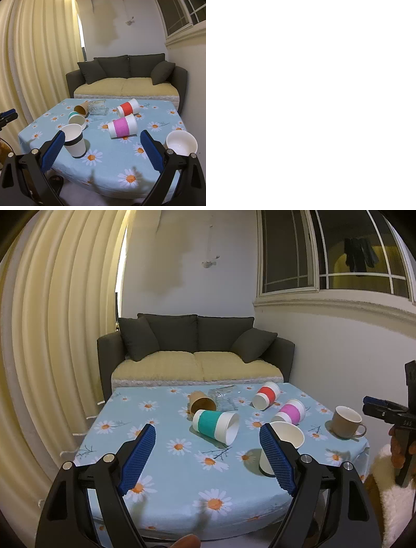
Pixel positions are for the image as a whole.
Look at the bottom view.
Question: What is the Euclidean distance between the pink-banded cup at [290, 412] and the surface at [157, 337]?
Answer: That's roughly 46.9 inches.

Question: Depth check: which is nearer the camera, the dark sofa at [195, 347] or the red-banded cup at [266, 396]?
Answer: I'd say the red-banded cup.

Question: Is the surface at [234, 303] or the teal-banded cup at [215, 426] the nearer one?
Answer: That's the teal-banded cup at [215, 426].

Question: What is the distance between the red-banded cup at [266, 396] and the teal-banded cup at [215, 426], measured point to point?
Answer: Roughly 9.0 inches in a straight line.

